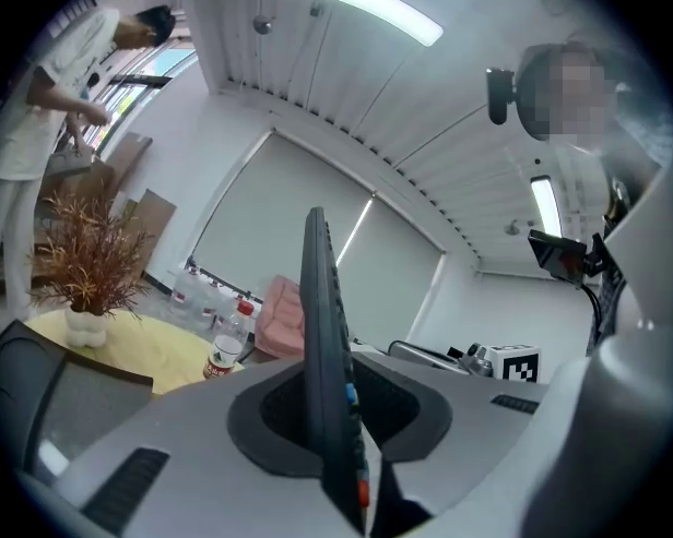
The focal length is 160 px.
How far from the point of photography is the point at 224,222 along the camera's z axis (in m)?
1.808

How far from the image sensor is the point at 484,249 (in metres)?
2.465

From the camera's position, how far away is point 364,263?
236.1 cm

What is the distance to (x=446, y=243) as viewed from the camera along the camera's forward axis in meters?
2.540

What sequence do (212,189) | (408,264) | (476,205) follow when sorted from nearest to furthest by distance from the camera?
1. (212,189)
2. (476,205)
3. (408,264)

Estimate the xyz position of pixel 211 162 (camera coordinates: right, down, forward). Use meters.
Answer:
(-1.512, -1.308, 1.517)

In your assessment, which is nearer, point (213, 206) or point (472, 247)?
point (213, 206)

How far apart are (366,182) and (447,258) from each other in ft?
6.433

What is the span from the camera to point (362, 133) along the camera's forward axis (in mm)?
1786

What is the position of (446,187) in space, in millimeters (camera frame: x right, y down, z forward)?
(1493, -1126, 1882)

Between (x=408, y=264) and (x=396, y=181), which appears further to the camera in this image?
(x=408, y=264)

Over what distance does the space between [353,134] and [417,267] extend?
2.269 metres

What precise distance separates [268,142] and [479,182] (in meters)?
2.794

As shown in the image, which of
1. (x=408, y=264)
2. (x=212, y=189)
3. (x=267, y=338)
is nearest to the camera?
(x=267, y=338)

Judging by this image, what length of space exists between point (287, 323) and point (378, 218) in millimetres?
1915

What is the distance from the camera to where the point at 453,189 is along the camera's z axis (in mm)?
1829

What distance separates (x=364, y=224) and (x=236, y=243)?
174.6 cm

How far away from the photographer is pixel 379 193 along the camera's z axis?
7.660ft

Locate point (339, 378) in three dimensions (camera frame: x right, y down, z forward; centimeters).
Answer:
(0.1, 5.1, 6.9)

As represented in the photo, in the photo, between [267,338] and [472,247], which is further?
[472,247]

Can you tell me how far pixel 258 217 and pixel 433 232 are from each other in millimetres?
2625

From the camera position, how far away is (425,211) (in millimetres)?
2300

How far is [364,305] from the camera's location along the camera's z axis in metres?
2.383
